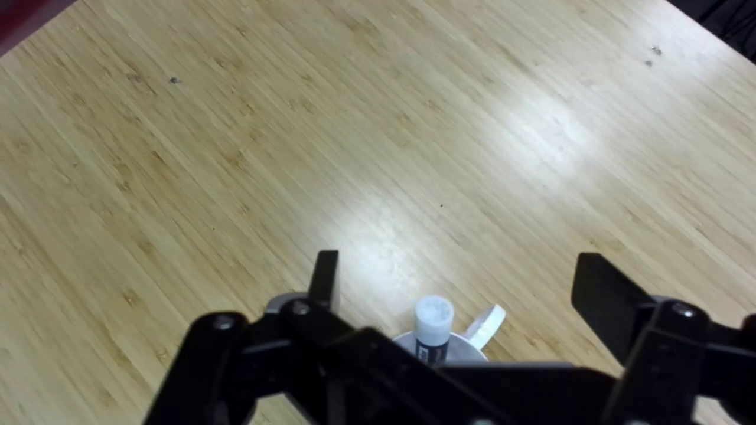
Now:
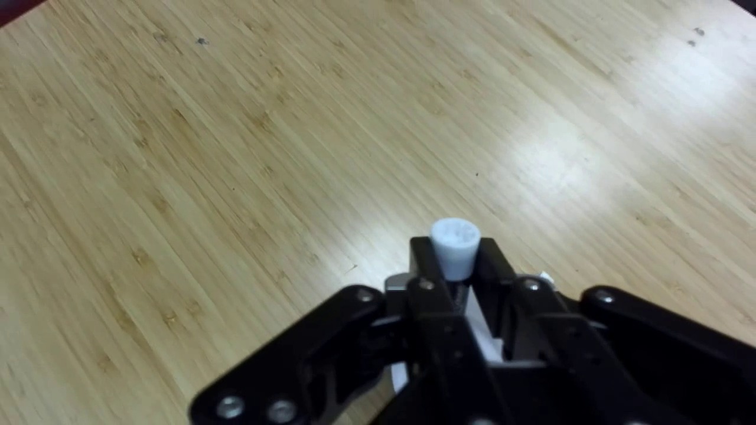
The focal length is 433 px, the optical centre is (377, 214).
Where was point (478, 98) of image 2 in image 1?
[442, 128]
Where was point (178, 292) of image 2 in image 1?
[167, 330]
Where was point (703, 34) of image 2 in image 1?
[660, 53]
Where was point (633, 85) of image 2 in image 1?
[591, 109]
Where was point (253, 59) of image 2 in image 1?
[224, 97]
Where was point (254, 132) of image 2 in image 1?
[230, 171]
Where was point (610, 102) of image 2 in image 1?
[568, 128]
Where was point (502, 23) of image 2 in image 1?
[466, 49]
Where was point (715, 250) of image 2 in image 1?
[662, 270]
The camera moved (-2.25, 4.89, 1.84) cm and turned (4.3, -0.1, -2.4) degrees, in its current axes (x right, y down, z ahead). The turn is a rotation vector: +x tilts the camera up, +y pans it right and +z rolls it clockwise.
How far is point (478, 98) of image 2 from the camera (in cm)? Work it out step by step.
Match in image 1: (442, 128)
Lens distortion: small
With the camera's turn undone = (442, 128) rotated by (-4.3, 0.1, 2.4) degrees = (445, 164)
Disparity in y = 164 - 98 = 66 px
Pixels from centre = 164 - 214 = -50 px
Depth = (focal length * move down - pixels from centre * move ahead) / disparity = (433 * 4.89 - (-50) * 1.84) / 66 = (2117.37 - (-92)) / 66 = 2209.37 / 66 = 33.5 cm
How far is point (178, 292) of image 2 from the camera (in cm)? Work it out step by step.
Match in image 1: (167, 330)
Lens distortion: small
With the camera's turn undone = (167, 330) rotated by (-4.3, 0.1, 2.4) degrees = (158, 356)
Disparity in y = 356 - 292 = 64 px
Pixels from centre = 356 - 214 = 142 px
Depth = (focal length * move down - pixels from centre * move ahead) / disparity = (433 * 4.89 - 142 * 1.84) / 64 = (2117.37 - 261.28) / 64 = 1856.09 / 64 = 29.0 cm
